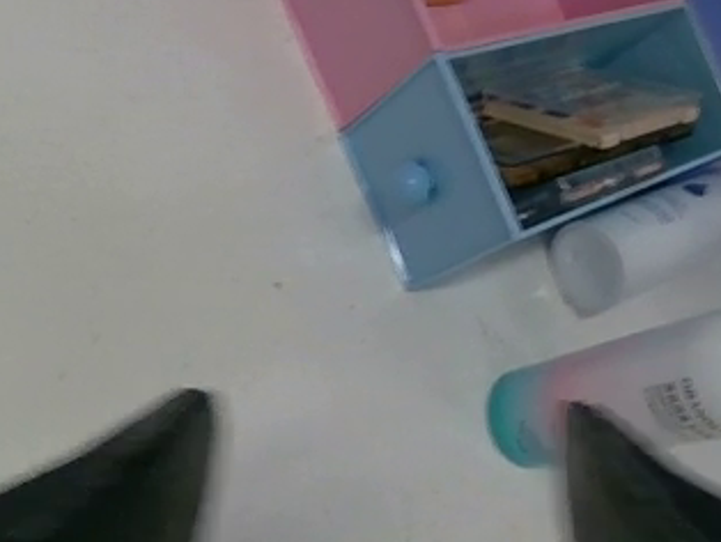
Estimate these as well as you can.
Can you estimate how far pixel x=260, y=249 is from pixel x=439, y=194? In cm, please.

Approximately 7.3 cm.

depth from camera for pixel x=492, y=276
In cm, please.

Approximately 41.1 cm.

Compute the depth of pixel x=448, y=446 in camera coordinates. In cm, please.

Approximately 37.4 cm.

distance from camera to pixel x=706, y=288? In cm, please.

Approximately 48.5 cm.

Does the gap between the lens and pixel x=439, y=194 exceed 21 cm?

Yes.

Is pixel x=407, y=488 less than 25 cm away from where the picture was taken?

No.

